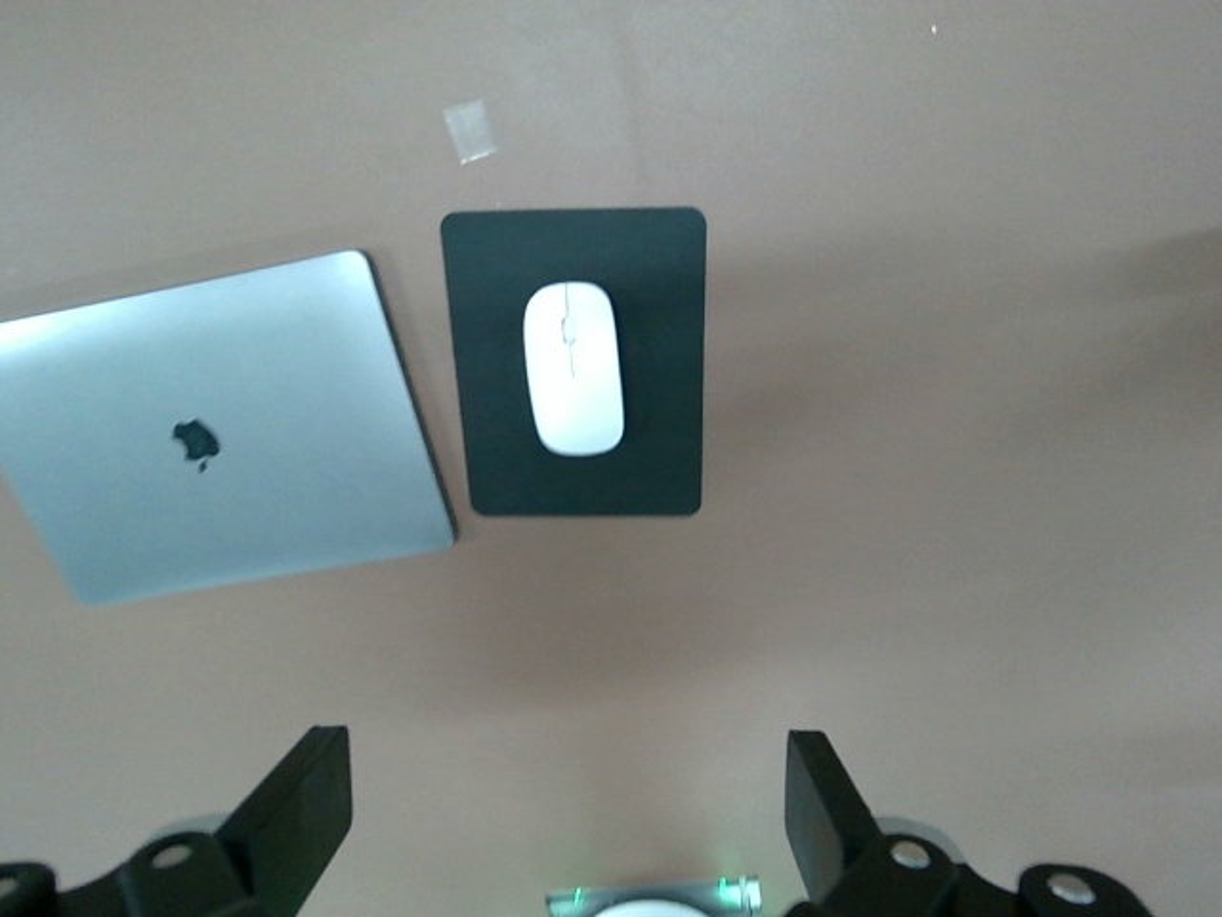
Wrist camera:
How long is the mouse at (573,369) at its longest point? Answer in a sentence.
The estimate for the length of the mouse at (573,369) is 0.112 m.
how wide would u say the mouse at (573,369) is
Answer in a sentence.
The breadth of the mouse at (573,369) is about 0.058 m.
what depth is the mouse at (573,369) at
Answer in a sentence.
The distance from the camera to the mouse at (573,369) is 0.469 m.
